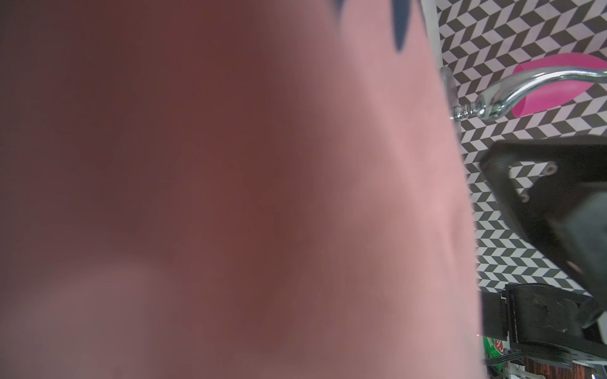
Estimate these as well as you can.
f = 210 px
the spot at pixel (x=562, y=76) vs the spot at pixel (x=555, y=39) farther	spot at pixel (x=555, y=39)
